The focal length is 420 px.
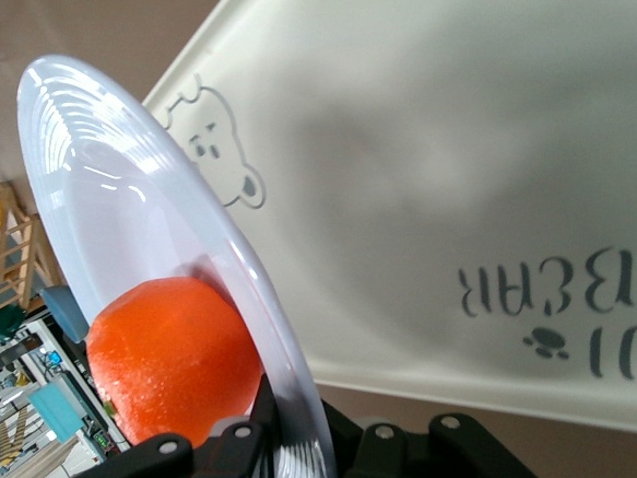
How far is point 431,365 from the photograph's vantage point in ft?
0.89

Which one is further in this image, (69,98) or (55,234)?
(55,234)

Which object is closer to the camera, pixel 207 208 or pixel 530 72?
pixel 207 208

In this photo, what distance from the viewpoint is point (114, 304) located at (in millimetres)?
178

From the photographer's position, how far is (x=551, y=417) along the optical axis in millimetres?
218

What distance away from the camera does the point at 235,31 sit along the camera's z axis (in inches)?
9.54

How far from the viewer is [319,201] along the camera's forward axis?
266 mm

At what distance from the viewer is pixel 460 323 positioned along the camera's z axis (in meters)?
0.24

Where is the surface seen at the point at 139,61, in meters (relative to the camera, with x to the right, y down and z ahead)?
(-0.140, -0.138, 0.328)

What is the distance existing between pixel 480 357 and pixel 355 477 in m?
0.17

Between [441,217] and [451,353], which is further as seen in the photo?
[451,353]

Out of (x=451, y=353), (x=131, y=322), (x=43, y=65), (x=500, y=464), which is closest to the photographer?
(x=500, y=464)

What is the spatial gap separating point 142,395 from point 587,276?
18.5 centimetres

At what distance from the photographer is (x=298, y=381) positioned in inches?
4.65

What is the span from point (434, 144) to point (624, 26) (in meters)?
0.08

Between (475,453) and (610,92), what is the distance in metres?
0.13

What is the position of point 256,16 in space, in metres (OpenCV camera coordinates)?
(-0.034, -0.120, 0.228)

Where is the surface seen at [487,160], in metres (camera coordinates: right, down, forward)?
(0.074, -0.034, 0.184)

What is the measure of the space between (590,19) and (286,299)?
26.5cm

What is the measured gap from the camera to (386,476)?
0.10m

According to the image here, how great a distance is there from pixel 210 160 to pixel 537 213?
0.23 metres

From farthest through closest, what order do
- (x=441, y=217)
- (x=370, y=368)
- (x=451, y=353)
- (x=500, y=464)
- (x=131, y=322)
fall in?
(x=370, y=368), (x=451, y=353), (x=441, y=217), (x=131, y=322), (x=500, y=464)

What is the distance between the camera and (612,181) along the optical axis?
157mm
